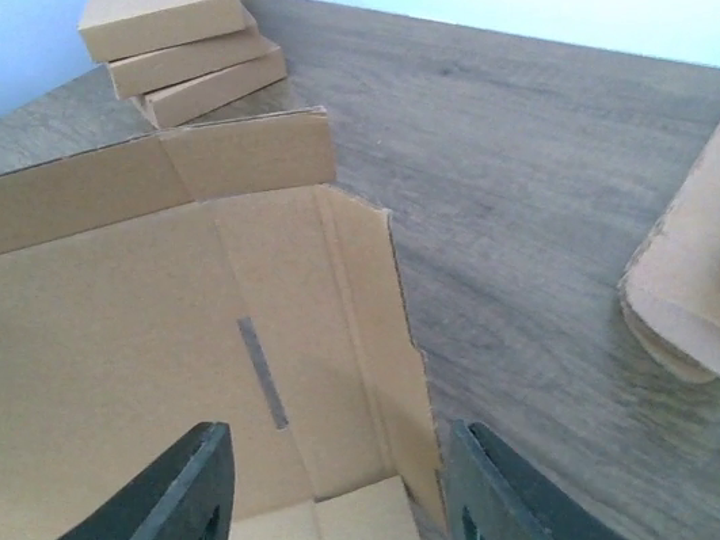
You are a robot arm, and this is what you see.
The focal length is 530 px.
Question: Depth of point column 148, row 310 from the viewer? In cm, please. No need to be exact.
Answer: 16

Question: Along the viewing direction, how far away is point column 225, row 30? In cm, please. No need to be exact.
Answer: 43

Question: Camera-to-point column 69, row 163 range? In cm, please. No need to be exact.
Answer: 12

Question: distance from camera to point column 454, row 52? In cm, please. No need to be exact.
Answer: 50

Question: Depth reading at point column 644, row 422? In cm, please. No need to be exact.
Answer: 24

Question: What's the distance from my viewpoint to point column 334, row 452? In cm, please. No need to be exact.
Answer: 20

